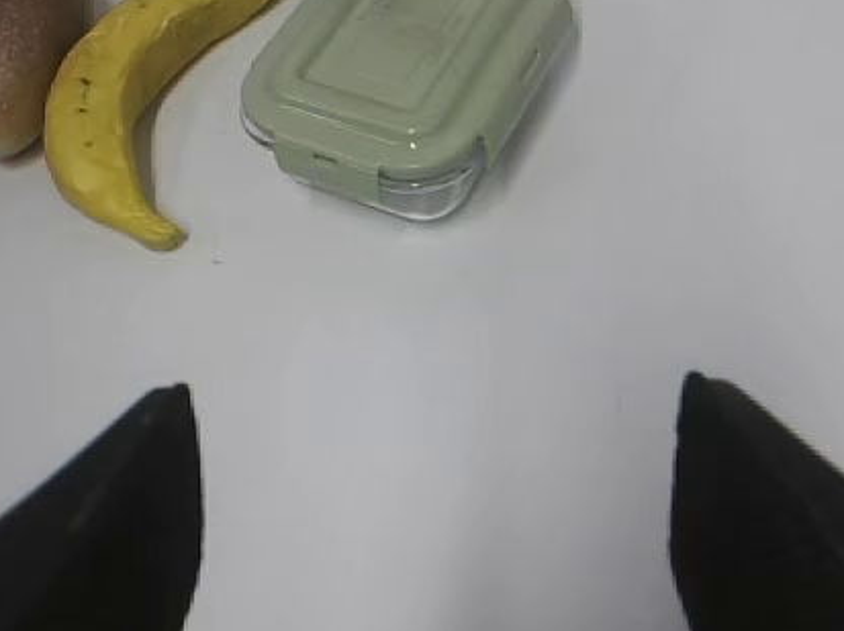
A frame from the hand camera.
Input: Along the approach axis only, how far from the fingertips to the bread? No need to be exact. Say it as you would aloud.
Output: three hundred forty-three millimetres
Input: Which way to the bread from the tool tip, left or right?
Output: left
